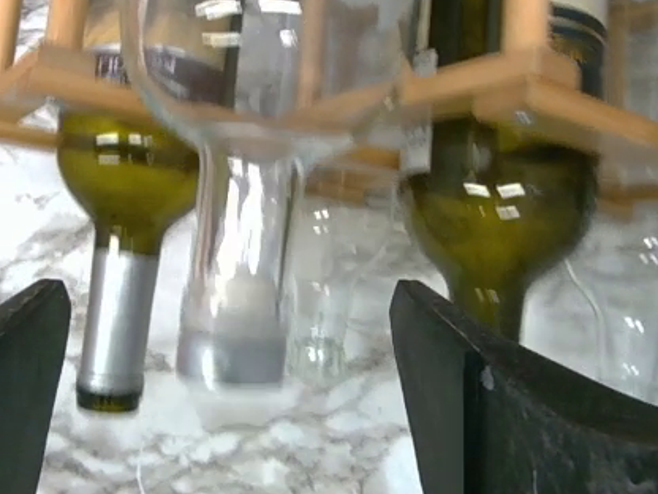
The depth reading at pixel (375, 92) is 20 centimeters.
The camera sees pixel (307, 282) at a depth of 44 centimeters.
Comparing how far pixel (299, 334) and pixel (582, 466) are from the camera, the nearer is pixel (582, 466).
